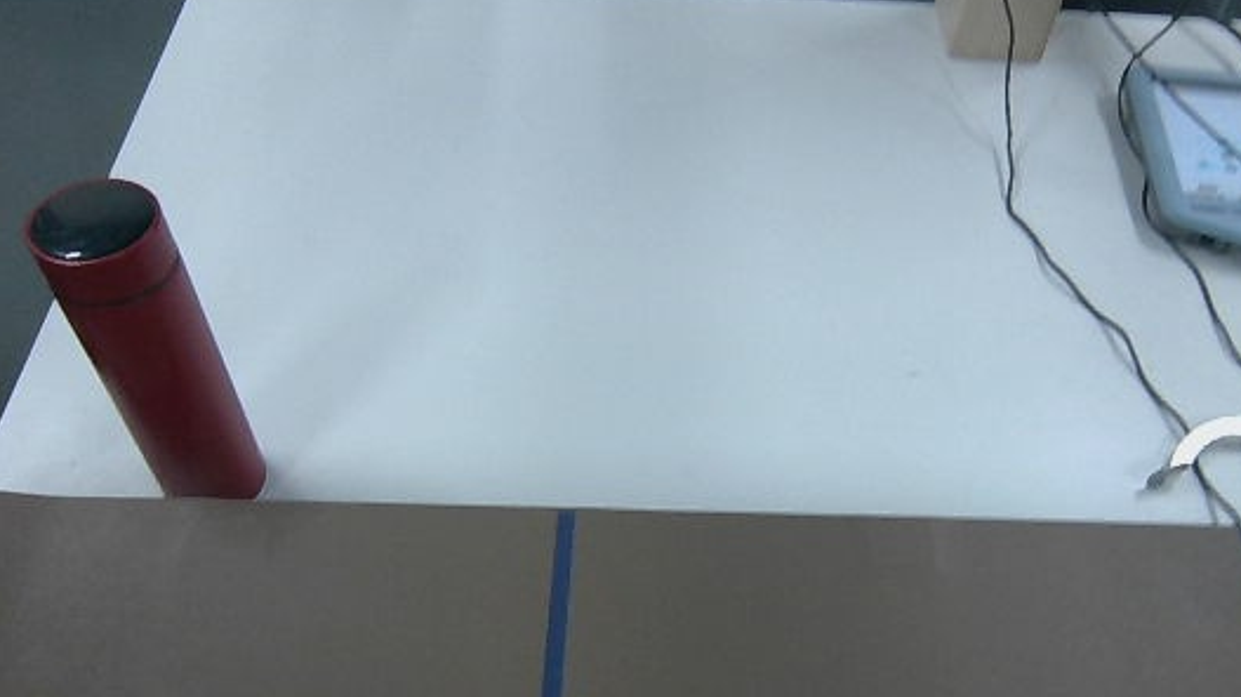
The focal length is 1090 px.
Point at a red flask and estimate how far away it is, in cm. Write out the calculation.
Pixel: (140, 333)
Opposite edges: (98, 373), (206, 319)
Size in the image = √((206 − 98)² + (373 − 319)²) = 121 px
Physical size ≈ 6.1 cm
Depth = focal length × physical size / size in the image = 1090 × 6.1 / 121 = 55.0 cm
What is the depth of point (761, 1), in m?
1.051
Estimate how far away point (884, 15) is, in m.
1.051
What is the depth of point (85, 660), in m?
0.529
